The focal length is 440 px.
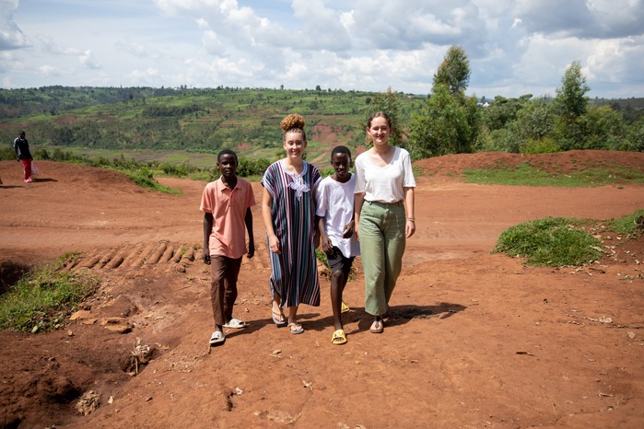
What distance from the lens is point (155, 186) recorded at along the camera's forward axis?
50.0 feet

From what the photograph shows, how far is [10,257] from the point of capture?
6.97m

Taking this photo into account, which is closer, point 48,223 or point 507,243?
point 507,243

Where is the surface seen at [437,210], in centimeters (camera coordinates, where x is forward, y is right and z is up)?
(1147, 298, 11)

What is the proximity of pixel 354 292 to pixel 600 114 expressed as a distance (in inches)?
966

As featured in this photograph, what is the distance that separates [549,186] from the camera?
48.6ft

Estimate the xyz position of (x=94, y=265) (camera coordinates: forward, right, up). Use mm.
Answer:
(6477, -3337, -750)

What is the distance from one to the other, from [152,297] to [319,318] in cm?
229

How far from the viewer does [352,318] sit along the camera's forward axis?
14.0ft

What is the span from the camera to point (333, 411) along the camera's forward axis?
2.74 m

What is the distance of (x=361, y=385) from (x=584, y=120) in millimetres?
26046

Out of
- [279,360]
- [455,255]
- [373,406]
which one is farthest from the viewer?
[455,255]

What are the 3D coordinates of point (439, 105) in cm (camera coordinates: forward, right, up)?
(2318, 612, 571)

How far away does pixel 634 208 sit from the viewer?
10860 millimetres

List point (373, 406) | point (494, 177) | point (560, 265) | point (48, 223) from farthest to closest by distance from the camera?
1. point (494, 177)
2. point (48, 223)
3. point (560, 265)
4. point (373, 406)

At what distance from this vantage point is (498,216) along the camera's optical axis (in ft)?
34.4

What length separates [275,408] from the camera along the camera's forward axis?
9.30 feet

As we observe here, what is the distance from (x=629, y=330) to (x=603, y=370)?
881 millimetres

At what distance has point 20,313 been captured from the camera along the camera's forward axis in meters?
5.20

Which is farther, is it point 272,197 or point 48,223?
point 48,223

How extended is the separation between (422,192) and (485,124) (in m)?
36.1

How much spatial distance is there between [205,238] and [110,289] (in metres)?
2.47
